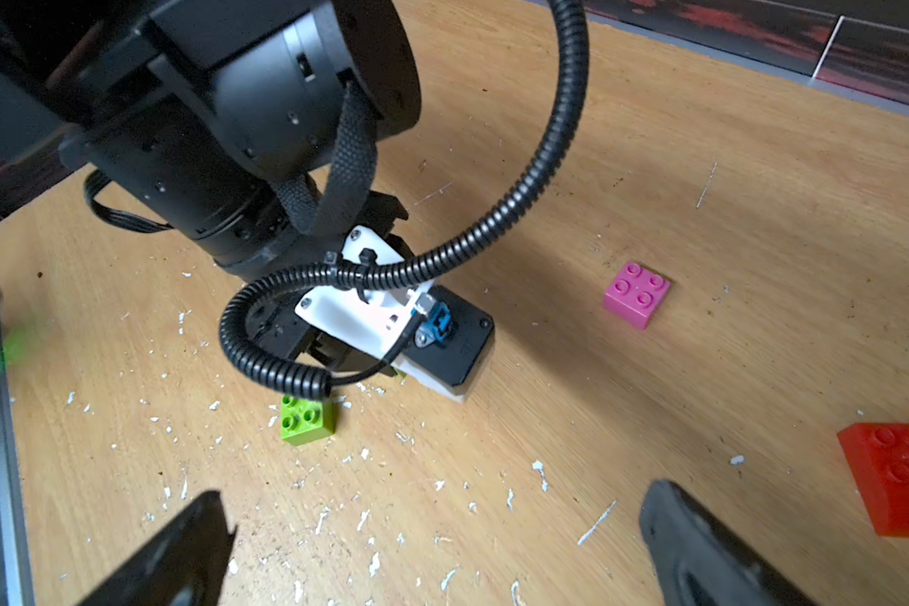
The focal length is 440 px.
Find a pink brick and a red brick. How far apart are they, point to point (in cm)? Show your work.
Pink brick: pixel (635, 293), depth ≈ 29.8 cm
Red brick: pixel (902, 479), depth ≈ 21.1 cm
Difference across the image ≈ 11.8 cm
Depth difference = 29.8 − 21.1 = 8.7 cm
Total distance = √(difference across the image² + depth difference²) = √(11.8² + 8.7²) = 14.7 cm
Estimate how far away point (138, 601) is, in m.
0.074
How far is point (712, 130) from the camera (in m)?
0.386
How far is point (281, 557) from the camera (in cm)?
27.7
